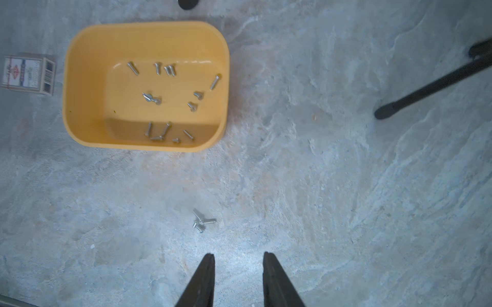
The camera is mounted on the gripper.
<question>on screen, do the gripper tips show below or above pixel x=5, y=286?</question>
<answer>Above.</answer>
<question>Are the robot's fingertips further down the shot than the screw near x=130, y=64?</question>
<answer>Yes.</answer>
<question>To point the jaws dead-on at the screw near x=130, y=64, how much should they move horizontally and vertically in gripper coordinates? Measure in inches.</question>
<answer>7.8 inches left, then 3.8 inches up.</answer>
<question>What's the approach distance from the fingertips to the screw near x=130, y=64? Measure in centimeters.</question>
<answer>28.6 centimeters.</answer>
